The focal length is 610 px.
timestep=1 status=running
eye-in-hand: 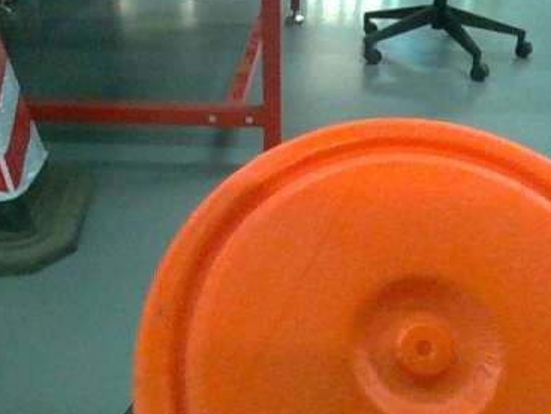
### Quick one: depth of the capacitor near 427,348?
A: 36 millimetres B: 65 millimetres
B

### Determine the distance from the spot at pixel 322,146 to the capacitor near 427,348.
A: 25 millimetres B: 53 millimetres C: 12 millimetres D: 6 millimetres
A

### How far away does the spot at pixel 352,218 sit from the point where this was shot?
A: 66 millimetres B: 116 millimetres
A

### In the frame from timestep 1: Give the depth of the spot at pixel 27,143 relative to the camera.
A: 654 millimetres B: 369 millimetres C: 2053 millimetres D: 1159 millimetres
D

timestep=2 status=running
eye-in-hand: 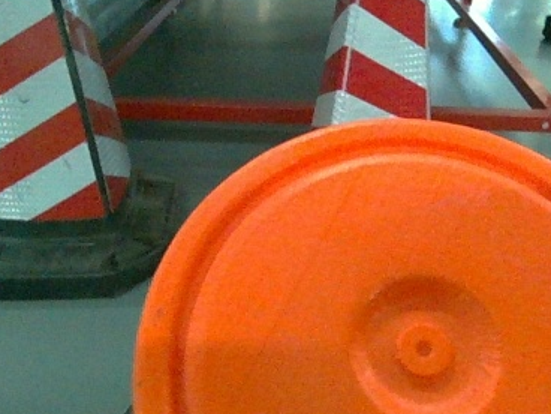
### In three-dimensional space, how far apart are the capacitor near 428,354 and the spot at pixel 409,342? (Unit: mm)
3 millimetres

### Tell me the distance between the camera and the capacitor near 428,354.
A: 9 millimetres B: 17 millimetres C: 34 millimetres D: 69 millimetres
D

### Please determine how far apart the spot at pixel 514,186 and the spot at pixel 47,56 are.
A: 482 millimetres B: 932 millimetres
B

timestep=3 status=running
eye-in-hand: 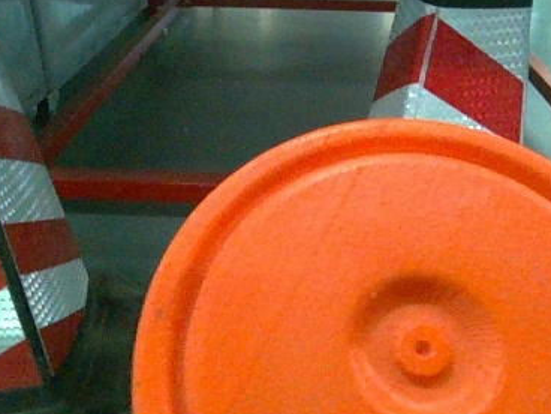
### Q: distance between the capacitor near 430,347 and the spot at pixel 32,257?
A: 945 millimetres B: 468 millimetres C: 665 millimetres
C

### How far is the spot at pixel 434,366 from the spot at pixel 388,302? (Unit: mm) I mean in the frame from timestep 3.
9 millimetres

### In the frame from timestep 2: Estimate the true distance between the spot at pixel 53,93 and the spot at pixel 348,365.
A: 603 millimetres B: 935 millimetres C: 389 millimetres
B

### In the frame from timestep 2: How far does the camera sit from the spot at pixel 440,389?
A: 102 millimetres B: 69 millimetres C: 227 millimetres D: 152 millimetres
B

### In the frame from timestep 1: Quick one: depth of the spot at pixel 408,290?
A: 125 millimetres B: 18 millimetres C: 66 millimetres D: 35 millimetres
C

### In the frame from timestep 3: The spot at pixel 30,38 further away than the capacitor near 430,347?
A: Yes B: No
A

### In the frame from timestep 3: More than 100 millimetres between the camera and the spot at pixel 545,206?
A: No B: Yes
A

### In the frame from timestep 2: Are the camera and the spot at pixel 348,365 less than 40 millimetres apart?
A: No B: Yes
A

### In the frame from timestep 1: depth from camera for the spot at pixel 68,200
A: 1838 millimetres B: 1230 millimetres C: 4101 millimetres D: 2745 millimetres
B

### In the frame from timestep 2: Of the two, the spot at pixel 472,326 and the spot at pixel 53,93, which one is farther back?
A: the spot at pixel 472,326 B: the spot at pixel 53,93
B

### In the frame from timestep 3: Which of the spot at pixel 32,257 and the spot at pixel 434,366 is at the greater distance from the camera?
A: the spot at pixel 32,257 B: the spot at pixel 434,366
A

